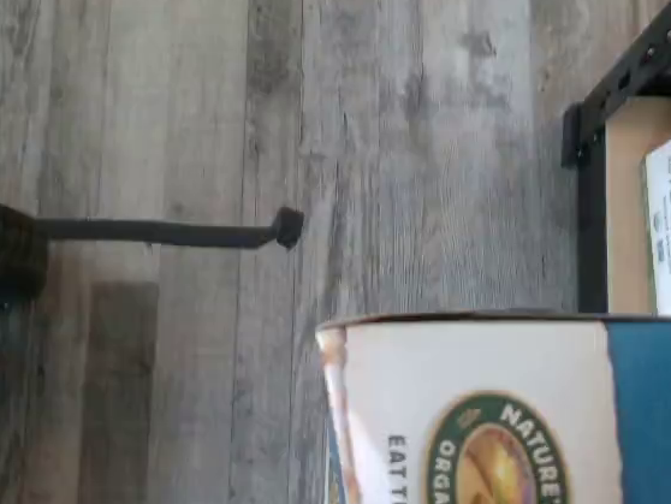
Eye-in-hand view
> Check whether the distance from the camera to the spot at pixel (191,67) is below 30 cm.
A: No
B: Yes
A
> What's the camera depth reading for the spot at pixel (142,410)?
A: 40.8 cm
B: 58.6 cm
B
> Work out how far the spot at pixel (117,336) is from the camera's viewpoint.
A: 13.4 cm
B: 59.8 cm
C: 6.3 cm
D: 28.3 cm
B
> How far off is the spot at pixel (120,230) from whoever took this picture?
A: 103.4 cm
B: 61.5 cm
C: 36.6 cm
B
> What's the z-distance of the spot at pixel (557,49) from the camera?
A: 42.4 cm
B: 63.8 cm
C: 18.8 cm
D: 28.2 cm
B
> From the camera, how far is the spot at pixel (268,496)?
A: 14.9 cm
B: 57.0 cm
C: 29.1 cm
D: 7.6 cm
B
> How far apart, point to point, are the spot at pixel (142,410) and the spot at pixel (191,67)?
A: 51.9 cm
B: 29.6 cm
B
